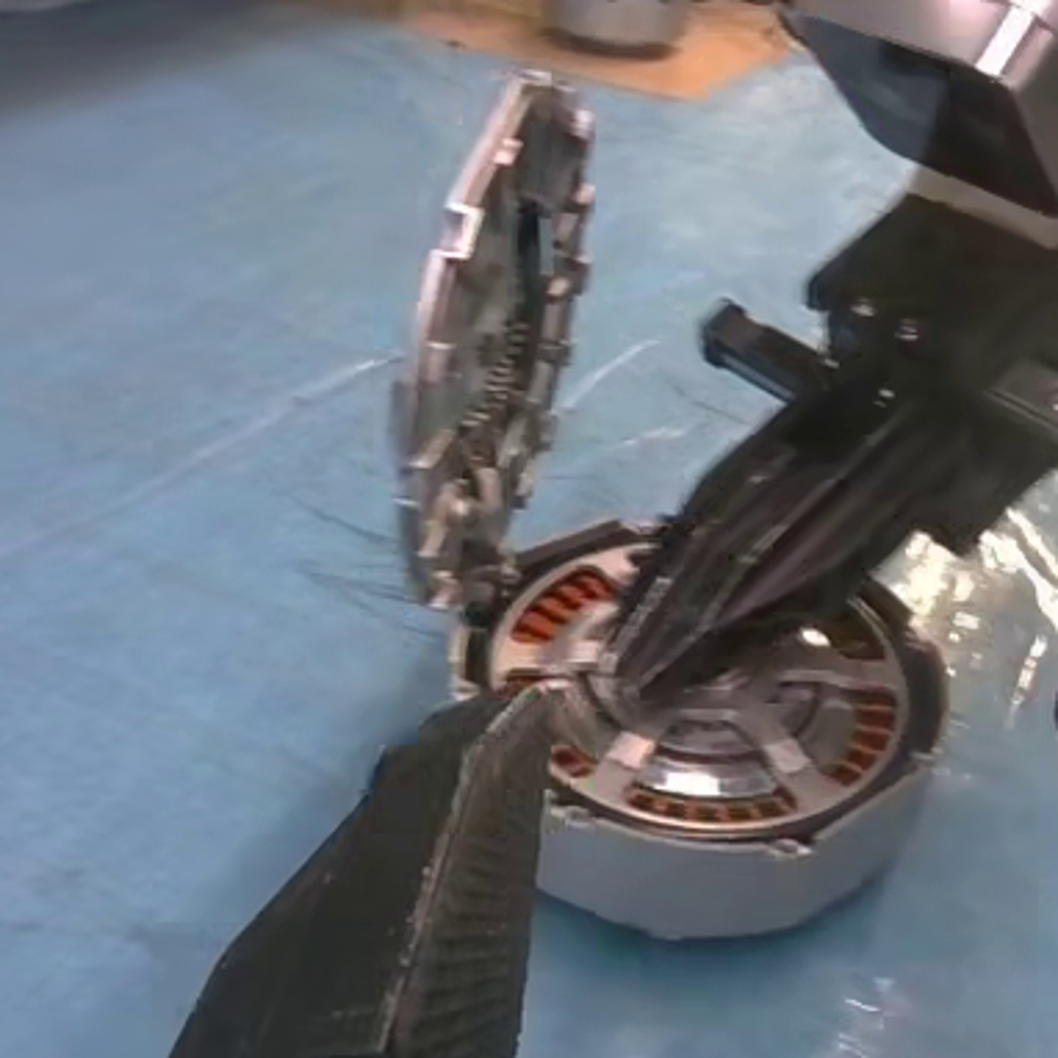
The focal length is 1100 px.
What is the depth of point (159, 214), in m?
0.411
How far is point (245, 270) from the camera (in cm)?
38.1
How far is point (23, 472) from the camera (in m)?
0.278
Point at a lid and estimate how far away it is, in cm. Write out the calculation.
Location: (502, 281)
Opposite edges: (434, 605), (544, 76)
Apparent span = sqrt((544 - 434)^2 + (605 - 76)^2) = 540 px
Real span ≈ 8.7 cm
Depth = focal length * real span / apparent span = 1100 * 8.7 / 540 = 17.7 cm
